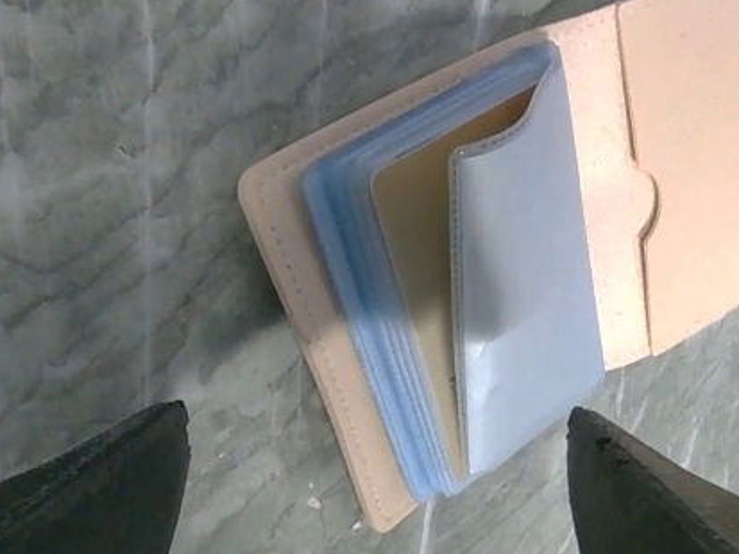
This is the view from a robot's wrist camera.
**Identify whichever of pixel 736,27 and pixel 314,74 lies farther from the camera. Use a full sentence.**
In terms of distance to the camera, between pixel 736,27 and pixel 314,74 the larger belongs to pixel 736,27.

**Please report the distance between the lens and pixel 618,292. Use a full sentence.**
Relative to the camera, pixel 618,292 sits at a depth of 21 centimeters.

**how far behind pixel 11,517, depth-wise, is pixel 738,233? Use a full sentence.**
The front-to-back separation from pixel 11,517 back to pixel 738,233 is 13 centimeters.

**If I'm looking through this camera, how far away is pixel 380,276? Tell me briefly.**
The distance between the lens and pixel 380,276 is 16 centimeters.

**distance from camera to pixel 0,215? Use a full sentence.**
In this image, the depth of pixel 0,215 is roughly 13 centimeters.

